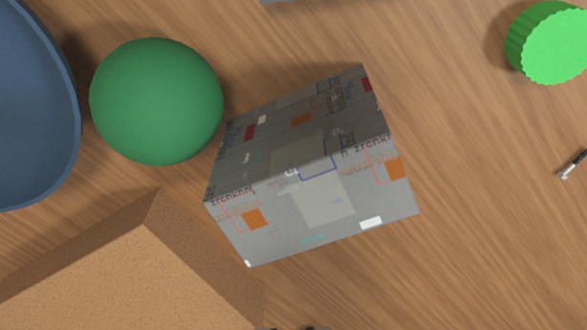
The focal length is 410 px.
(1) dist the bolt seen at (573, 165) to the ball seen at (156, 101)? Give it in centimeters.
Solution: 26.1
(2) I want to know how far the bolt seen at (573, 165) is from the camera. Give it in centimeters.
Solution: 27.1
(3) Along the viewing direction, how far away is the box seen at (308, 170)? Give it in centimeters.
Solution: 17.7
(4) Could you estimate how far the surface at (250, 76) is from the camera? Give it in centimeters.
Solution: 24.4
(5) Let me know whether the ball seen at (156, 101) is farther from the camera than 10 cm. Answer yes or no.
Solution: yes
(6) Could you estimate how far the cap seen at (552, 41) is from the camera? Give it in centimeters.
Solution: 21.2
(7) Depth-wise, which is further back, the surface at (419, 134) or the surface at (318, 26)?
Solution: surface at (419, 134)
